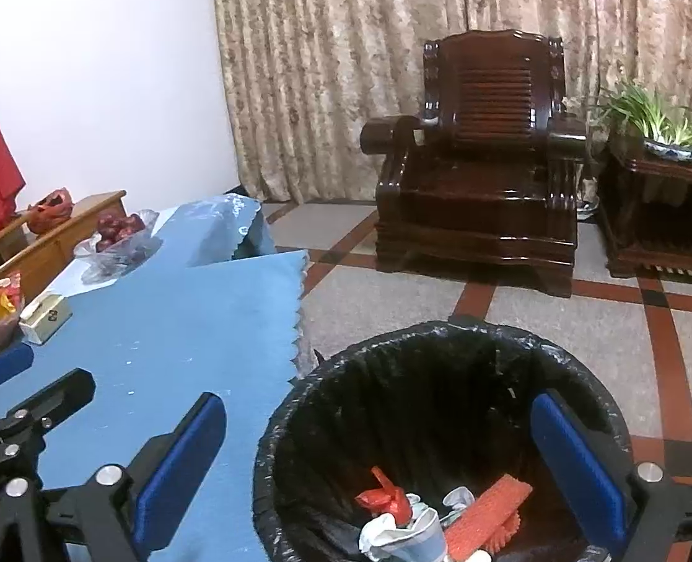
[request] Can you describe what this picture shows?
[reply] A gripper is held over a black-lined bin with some rubbish in it, beside a table with a blue cover, in a room with a dark wooden armchair and patterned curtains.
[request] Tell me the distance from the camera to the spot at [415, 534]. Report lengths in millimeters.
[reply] 338 millimetres
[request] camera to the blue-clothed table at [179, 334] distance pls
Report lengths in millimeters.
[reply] 571 millimetres
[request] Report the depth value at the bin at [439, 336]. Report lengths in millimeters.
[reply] 419 millimetres
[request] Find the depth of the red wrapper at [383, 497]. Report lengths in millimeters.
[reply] 427 millimetres
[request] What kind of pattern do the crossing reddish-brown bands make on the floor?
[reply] A grid pattern
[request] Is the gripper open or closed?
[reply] The gripper is open.
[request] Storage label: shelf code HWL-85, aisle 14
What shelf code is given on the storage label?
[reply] The shelf code is HWL-85.
